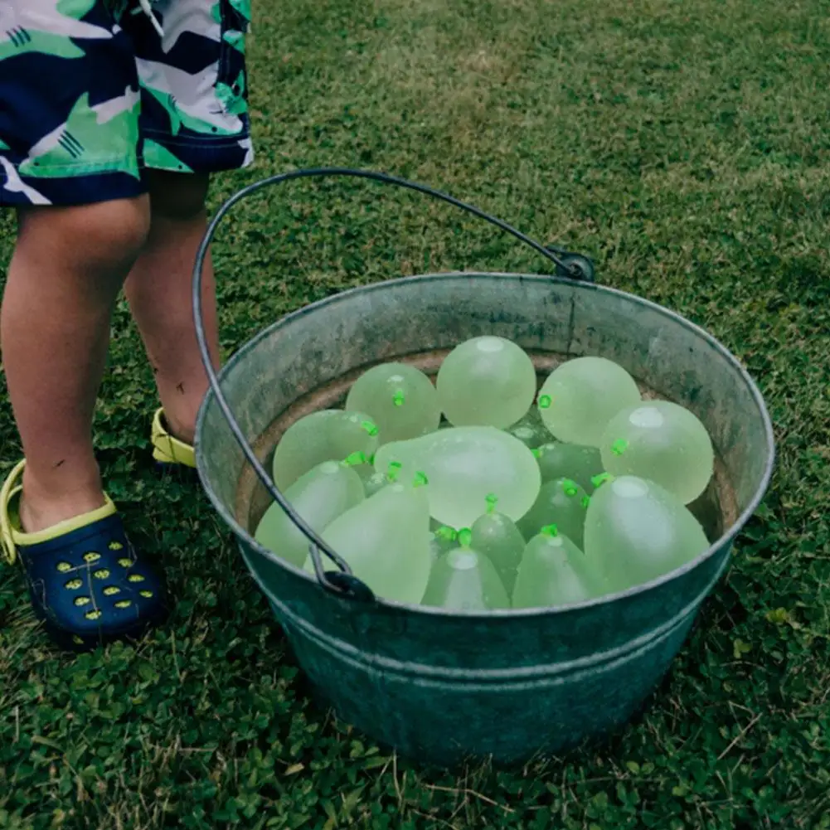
<question>Measure the width of the large water balloon located at <468, 472> from the image. In centimetres, please. Round it.</question>
<answer>8 cm</answer>
<question>Work out how long the large water balloon located at <468, 472> is. In centimetres, please. Round it.</question>
<answer>13 cm</answer>
<question>Can you tell how far the large water balloon located at <468, 472> is from the camera (centimetres)? Round it.</question>
<answer>108 cm</answer>
